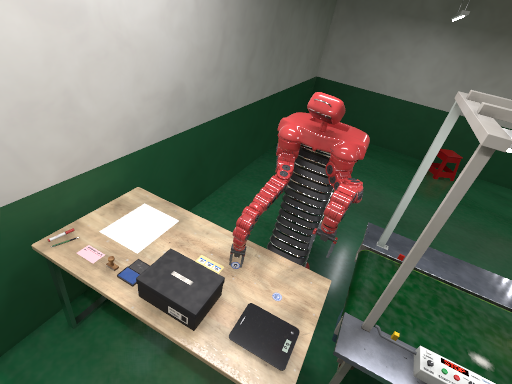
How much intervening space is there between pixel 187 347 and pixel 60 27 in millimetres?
1610

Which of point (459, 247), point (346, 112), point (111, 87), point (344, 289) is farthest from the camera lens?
point (346, 112)

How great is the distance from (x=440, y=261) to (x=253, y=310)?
1.488m

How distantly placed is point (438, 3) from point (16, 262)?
631.8cm

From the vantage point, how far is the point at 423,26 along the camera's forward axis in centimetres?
486.3

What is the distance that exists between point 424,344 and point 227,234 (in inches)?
48.85

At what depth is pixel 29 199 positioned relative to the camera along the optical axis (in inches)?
61.56

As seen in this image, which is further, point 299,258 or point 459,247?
point 459,247

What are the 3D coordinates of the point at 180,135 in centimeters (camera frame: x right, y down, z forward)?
(-67.5, -50.5, 255.9)

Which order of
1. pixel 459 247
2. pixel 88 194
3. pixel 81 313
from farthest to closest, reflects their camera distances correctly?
pixel 459 247
pixel 81 313
pixel 88 194

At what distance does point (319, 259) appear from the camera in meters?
2.948

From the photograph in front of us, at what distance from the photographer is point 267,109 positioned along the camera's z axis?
4199 mm

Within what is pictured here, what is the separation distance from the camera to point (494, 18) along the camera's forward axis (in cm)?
444.3

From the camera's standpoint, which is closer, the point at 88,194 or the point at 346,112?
the point at 88,194

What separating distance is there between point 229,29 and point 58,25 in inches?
62.53

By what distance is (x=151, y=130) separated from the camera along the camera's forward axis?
221.2 centimetres

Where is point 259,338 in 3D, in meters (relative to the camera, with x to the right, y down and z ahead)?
(0.016, 0.664, 1.298)

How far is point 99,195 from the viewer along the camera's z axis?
1.991 m

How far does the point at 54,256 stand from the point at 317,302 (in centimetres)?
140.9

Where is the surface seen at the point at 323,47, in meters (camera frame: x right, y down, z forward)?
(1.324, -2.835, 5.617)

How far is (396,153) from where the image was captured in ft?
19.197

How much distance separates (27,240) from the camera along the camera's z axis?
1.643m

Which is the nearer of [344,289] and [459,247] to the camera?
[344,289]
